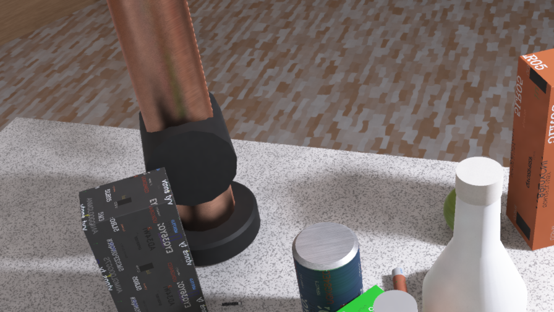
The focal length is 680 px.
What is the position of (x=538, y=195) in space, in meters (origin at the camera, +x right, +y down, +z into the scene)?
(0.281, 0.043, 0.728)

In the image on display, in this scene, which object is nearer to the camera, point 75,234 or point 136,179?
point 136,179

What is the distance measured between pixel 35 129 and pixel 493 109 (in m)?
1.85

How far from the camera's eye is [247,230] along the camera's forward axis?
83.2 cm

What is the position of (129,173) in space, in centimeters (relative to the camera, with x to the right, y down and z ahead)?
(-22.0, 2.5, 101.1)

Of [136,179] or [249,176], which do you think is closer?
[136,179]

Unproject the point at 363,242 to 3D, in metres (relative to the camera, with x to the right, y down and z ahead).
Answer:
(0.106, 0.106, 0.826)

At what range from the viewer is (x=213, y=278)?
0.81 meters

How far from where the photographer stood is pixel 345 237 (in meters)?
0.67

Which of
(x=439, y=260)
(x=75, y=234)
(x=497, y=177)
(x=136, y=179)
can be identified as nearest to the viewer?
(x=497, y=177)

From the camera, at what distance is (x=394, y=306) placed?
0.47 meters

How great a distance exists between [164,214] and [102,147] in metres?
0.44

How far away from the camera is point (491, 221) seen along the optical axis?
1.477ft

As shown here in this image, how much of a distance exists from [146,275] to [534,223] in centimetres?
43.0

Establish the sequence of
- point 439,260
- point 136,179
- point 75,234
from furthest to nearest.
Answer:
1. point 75,234
2. point 136,179
3. point 439,260

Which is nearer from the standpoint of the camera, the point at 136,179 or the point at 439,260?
the point at 439,260

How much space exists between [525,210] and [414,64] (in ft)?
7.13

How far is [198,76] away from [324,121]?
6.299 feet

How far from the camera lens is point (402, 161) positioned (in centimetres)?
94.0

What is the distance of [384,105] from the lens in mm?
2657

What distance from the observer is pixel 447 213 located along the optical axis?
2.594 feet

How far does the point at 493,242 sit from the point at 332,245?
8.64 inches

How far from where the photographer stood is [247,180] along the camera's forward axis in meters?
0.96
